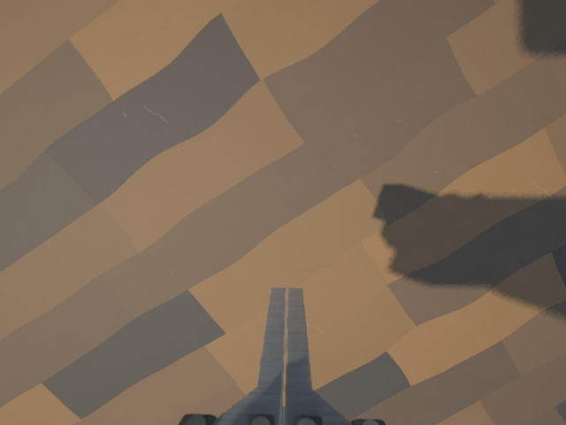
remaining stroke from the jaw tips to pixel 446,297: 70 mm
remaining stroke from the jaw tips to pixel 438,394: 42 mm
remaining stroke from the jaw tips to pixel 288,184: 93 mm
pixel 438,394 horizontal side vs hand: right
